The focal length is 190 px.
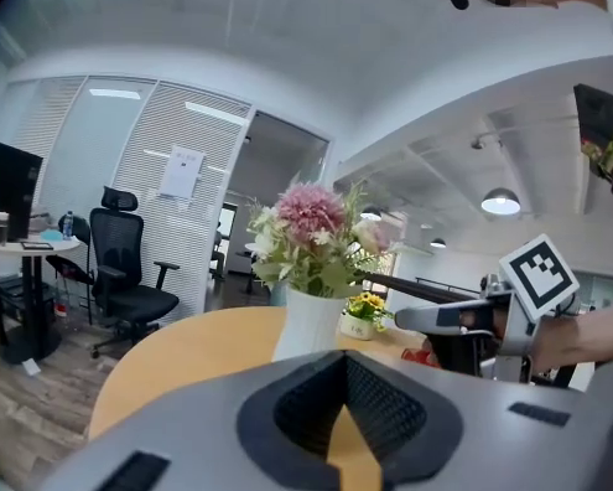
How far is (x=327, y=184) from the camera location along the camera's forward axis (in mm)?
1985

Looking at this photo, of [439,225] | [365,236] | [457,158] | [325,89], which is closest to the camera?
[365,236]

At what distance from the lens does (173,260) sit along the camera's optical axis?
1547 mm

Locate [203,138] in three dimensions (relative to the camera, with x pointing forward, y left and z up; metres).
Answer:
(1.578, 0.975, 0.992)

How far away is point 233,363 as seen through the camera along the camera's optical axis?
1.188ft

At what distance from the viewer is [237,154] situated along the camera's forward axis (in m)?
1.688

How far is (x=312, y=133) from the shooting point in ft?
6.233

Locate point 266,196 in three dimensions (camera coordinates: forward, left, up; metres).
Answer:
(4.360, 0.931, 1.136)

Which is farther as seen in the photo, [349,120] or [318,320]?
[349,120]

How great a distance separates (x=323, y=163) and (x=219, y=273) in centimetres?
296.6

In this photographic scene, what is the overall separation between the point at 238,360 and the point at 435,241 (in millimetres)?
6197

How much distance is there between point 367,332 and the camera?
0.595m

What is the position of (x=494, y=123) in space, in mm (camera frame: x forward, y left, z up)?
(1577, -2503, 1830)

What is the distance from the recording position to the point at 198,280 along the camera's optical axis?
1620mm

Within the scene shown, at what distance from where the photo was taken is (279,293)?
7.794ft

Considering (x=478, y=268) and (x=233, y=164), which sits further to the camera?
(x=478, y=268)

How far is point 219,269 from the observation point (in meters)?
3.704

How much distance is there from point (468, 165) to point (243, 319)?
413.8 centimetres

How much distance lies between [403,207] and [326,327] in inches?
211.99

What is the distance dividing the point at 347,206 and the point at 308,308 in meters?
0.110

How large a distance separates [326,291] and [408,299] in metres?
6.137

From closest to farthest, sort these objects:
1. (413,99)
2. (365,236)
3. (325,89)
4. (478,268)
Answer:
(365,236) < (413,99) < (325,89) < (478,268)

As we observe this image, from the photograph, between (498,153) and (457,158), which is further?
(457,158)
